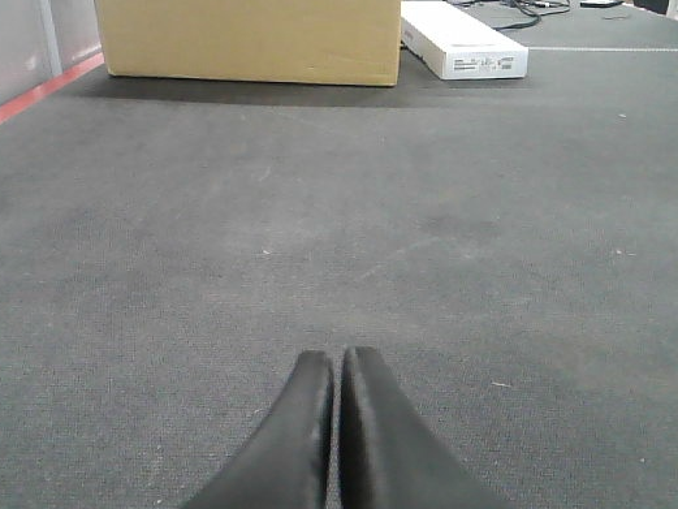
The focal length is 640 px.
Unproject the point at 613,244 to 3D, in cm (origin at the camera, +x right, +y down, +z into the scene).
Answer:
(22.4, -0.9, 52.4)

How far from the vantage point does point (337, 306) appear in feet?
1.439

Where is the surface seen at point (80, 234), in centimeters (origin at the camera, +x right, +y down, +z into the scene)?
(-21.3, -1.6, 53.0)

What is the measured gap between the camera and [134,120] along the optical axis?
816 mm

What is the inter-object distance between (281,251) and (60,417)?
212 mm

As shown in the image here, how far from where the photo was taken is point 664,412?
35.1cm

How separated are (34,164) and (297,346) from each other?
1.411ft

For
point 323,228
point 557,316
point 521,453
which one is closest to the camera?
point 521,453

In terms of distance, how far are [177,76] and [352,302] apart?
689 millimetres

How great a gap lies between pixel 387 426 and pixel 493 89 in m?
0.967

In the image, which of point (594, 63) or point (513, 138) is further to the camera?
point (594, 63)

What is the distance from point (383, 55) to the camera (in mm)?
961

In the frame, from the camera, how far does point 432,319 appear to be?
426 millimetres

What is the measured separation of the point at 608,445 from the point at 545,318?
4.46 inches

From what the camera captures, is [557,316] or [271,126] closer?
[557,316]

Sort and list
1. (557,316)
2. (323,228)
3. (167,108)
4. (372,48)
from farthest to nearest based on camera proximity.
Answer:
(372,48) → (167,108) → (323,228) → (557,316)

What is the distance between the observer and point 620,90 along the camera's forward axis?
0.978m

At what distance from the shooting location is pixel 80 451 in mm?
323

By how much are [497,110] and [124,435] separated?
702 millimetres

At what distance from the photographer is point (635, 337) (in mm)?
410

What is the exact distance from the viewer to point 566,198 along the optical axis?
1.994ft

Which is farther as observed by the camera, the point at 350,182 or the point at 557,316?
the point at 350,182

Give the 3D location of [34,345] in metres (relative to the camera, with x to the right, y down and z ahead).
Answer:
(-0.186, 0.056, 0.397)
